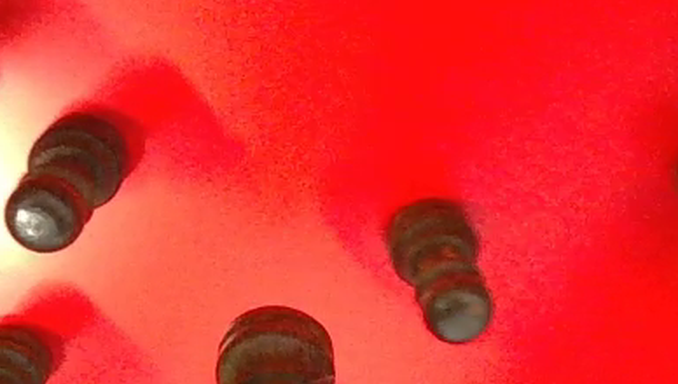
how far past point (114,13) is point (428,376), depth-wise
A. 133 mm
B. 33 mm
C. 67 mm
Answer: B.
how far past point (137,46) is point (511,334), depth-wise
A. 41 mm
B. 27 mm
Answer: B.
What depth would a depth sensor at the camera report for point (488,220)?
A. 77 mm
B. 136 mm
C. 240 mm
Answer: B.
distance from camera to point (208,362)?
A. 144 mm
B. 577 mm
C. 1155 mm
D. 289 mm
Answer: A.
